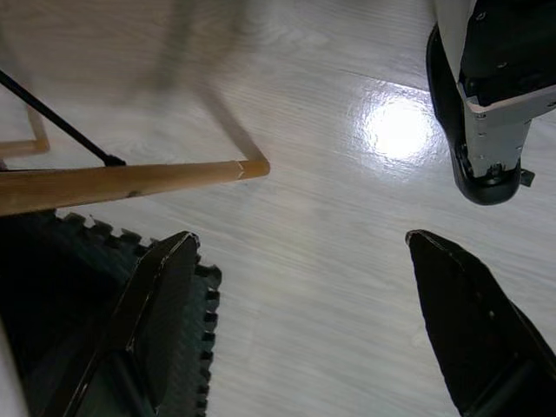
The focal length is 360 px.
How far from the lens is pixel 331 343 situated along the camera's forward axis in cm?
61.5

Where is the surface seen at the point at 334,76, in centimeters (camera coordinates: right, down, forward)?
(6.8, -16.6, 45.0)

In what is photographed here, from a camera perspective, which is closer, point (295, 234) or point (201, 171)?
point (201, 171)

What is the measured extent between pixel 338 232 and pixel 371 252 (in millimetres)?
57

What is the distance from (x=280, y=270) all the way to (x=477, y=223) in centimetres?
30.0

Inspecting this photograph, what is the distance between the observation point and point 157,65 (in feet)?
1.71

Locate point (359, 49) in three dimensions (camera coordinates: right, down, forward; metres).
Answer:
(0.094, -0.191, 0.429)

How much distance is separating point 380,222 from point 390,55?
22.2 centimetres

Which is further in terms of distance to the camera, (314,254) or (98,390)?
(314,254)

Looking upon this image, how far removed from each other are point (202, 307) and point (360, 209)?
343mm

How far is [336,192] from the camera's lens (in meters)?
0.51

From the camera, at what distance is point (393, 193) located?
1.602ft

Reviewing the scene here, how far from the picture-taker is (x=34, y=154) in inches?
25.37

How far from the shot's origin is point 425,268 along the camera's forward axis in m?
0.10

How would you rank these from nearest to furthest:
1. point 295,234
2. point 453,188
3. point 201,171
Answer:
point 201,171
point 453,188
point 295,234

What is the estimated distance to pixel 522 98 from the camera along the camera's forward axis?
0.23 metres

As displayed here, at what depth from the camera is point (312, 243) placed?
551 millimetres

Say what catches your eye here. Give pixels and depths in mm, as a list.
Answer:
- dark mat (204,347): 698 mm
- wooden chair leg (131,183): 279 mm
- pale wood floor (322,199): 519 mm
